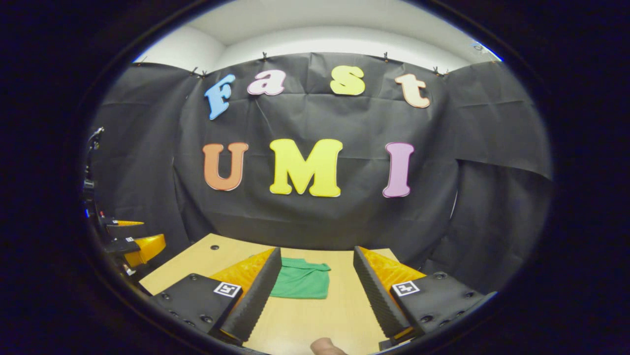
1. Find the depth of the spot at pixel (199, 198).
Somewhere near 769 millimetres.
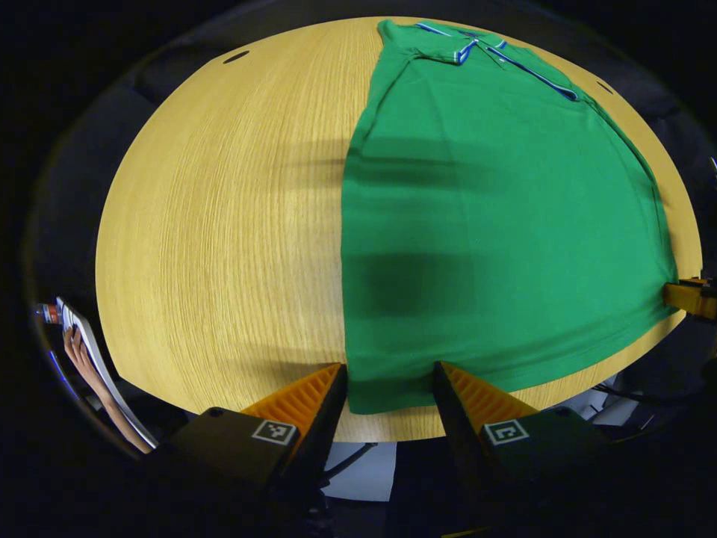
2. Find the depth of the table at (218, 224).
Somewhere near 153 millimetres.
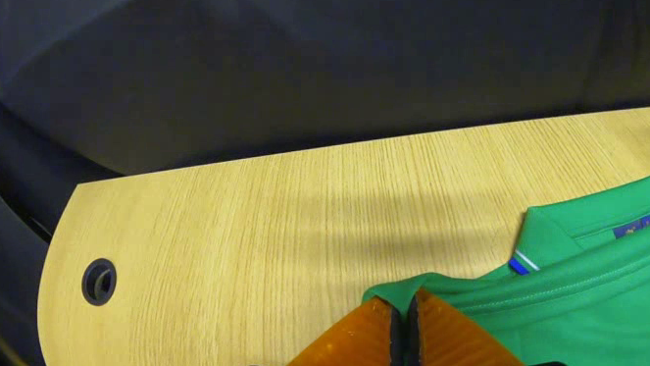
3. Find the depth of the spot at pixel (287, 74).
Somewhere near 206 millimetres.
